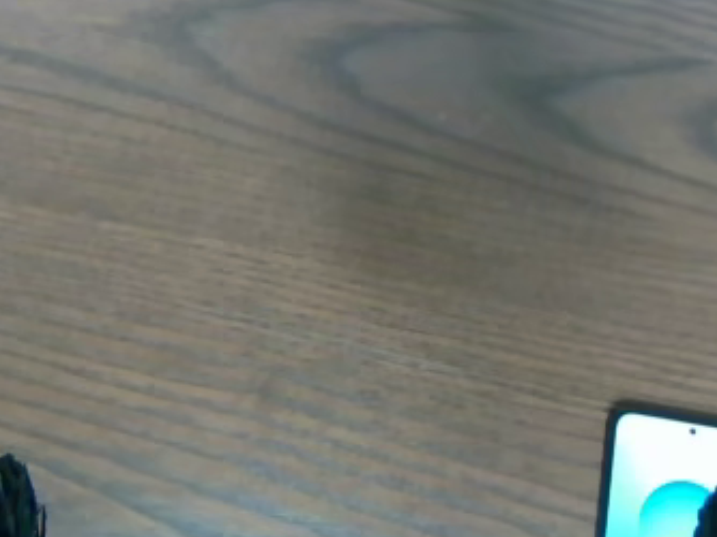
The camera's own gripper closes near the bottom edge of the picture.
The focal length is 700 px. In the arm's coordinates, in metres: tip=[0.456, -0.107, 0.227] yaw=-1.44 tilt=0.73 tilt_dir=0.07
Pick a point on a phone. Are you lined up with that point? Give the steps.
Phone: pixel (677, 452)
Spot straight below the gripper: (334, 492)
Offset right in the image ≈ 0.158 m
Offset up in the image ≈ 0.019 m
Image right, in the arm's axes = (cos(yaw), sin(yaw)) = (cos(-1.44), sin(-1.44)) = (0.130, -0.991)
Image up, in the arm's axes = (-sin(yaw), cos(yaw)) = (0.991, 0.130)
Move = offset right × image right + offset up × image up = 0.158 × (0.130, -0.991) + 0.019 × (0.991, 0.130) = (0.039, -0.154) m
Target = tip + move = (0.456, -0.107) + (0.039, -0.154) = (0.495, -0.261) m
Length of the move = √(0.039² + (-0.154)²) = 0.159 m
Lined up (within 0.02 m)? 0.159 ≥ 0.02, so no
